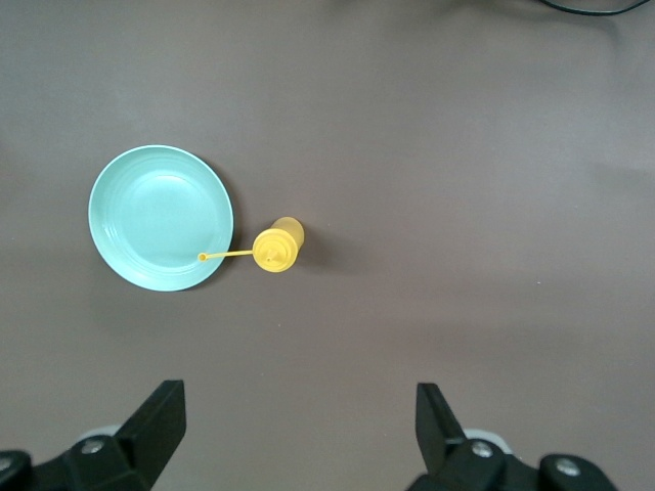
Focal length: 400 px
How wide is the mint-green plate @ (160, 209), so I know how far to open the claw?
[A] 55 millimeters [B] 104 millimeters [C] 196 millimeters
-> C
